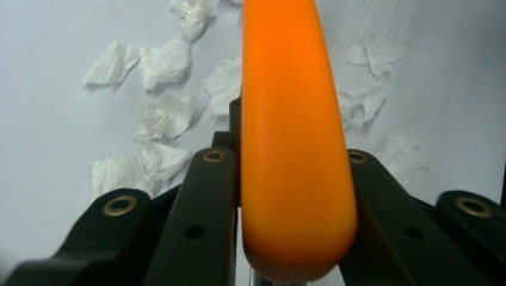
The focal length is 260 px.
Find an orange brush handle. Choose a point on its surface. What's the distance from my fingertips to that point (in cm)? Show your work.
Where the fingertips would meet: pixel (264, 131), depth ≈ 10.8 cm
Orange brush handle: pixel (300, 211), depth ≈ 6.2 cm
Forward = object depth - fingertip depth = 6.2 - 10.8 = -4.6 cm
Right of the fingertips ≈ 0.7 cm
Down from the fingertips ≈ 2.1 cm
Total distance = √(forward² + right² + down²) = √((-4.6)² + 0.7² + 2.1²) = 5.1 cm
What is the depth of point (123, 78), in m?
0.228
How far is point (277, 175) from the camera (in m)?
0.066
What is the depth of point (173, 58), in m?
0.225
